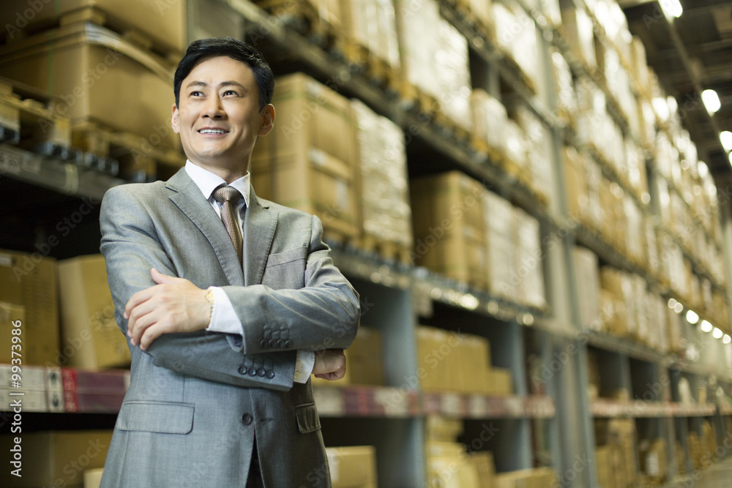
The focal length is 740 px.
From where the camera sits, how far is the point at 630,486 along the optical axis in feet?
24.1

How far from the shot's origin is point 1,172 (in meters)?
1.79

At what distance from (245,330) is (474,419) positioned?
4.61 meters

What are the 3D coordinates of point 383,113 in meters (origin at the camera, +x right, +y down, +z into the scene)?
(0.10, -0.72, 4.04)

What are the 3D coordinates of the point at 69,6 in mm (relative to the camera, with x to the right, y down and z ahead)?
(-874, -701, 2172)

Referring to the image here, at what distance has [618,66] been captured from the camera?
29.1ft

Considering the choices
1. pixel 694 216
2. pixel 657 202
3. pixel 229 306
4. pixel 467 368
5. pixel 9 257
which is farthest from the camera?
pixel 694 216

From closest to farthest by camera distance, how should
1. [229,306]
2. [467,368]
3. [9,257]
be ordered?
1. [229,306]
2. [9,257]
3. [467,368]

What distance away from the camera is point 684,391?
36.7 feet

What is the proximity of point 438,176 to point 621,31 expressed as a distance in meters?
5.96

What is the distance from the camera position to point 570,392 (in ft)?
20.0

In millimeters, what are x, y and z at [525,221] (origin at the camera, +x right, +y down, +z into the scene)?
(1166, -165, 5379)

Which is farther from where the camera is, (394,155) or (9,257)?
(394,155)

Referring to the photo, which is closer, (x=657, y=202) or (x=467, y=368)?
(x=467, y=368)

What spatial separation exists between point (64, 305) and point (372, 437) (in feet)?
6.84

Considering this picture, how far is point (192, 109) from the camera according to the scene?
156 centimetres

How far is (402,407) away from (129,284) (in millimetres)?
2319

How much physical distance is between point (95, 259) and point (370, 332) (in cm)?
173

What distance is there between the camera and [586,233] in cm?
688

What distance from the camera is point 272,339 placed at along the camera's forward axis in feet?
4.46

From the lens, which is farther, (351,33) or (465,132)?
(465,132)

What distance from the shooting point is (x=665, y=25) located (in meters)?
11.3

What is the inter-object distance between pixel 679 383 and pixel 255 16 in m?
10.3
